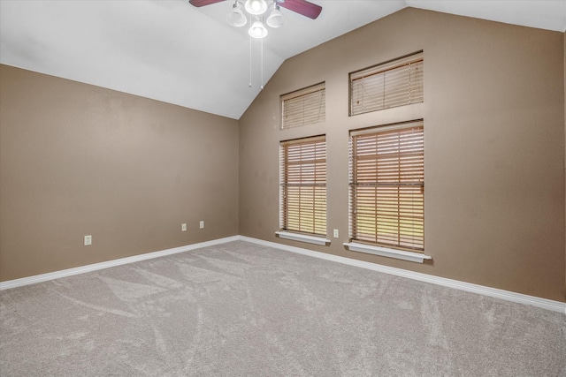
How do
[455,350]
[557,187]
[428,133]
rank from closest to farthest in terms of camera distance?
1. [455,350]
2. [557,187]
3. [428,133]

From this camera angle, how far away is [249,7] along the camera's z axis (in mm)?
2129

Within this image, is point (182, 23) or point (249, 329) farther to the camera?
point (182, 23)

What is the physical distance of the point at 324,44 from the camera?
406 centimetres

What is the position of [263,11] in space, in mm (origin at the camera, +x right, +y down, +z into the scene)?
(-167, -1485, 2137)

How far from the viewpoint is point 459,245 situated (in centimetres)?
287

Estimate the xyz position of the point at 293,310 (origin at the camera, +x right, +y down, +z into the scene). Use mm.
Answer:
(95, 1139, 2375)

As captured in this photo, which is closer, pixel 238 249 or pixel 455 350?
pixel 455 350

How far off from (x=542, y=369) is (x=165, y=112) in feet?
16.9

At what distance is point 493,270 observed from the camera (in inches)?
105

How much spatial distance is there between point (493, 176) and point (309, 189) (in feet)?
8.01

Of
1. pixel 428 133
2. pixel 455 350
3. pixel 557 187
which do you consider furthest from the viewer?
pixel 428 133

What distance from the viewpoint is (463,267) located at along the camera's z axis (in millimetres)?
2836

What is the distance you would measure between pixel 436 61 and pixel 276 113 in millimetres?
2598

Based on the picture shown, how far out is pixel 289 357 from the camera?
1.73 m

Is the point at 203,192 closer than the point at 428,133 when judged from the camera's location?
No

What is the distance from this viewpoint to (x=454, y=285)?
9.43 feet

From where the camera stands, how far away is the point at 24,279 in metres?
3.00

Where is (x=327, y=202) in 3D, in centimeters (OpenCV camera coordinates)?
(71, 22, 403)

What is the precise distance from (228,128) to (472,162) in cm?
416

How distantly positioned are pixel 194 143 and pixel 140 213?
154 cm

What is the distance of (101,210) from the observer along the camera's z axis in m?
3.63

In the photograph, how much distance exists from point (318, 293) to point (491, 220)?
6.48 feet
